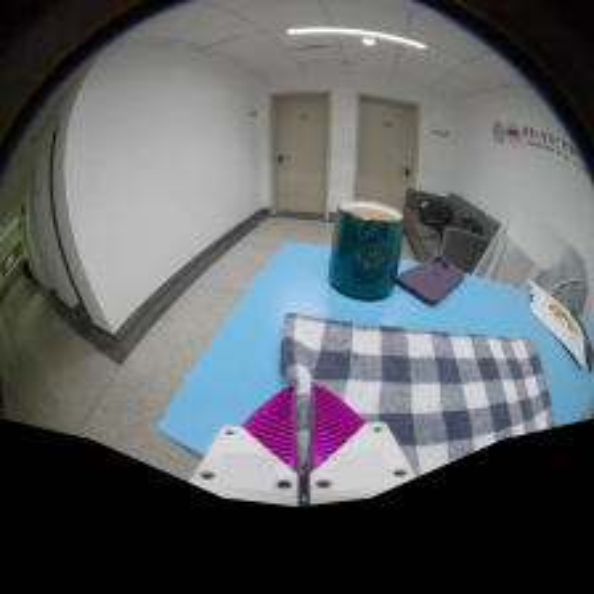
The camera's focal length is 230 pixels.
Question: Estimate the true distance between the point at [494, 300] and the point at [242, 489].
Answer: 48.9 centimeters

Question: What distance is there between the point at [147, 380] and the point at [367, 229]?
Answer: 147.0 centimeters

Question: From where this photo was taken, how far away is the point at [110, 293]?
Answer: 124.9 centimeters

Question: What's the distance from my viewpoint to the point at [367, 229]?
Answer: 27.2 centimeters

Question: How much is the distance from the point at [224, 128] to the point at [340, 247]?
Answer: 282.7 centimeters

